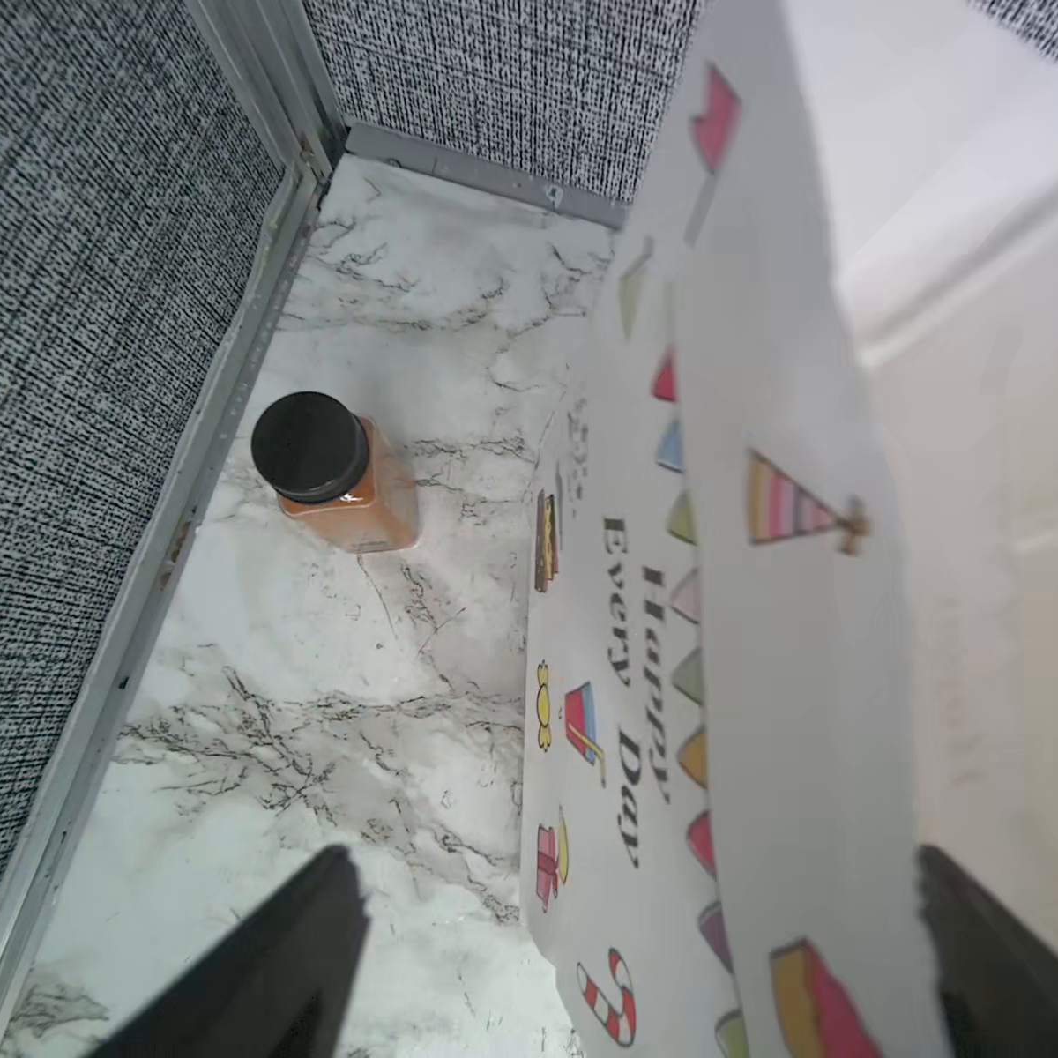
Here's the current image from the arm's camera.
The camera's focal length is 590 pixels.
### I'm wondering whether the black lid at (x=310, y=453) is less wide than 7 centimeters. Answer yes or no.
yes

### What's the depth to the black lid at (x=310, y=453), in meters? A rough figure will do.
0.24

